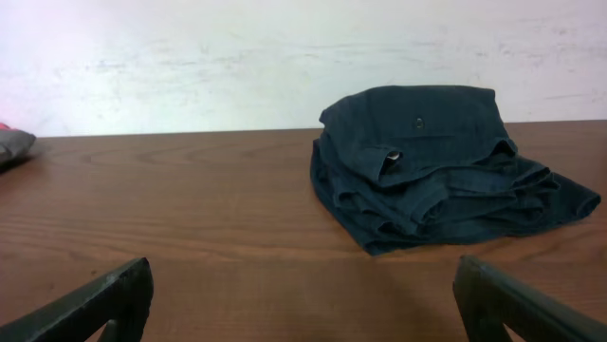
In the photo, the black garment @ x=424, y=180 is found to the right of the gripper.
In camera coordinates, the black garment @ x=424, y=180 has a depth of 0.326 meters.
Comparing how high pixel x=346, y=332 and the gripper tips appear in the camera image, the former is lower.
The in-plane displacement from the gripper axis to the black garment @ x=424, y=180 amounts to 0.130 meters to the right and 0.074 meters down.
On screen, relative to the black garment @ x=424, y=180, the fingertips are lower.
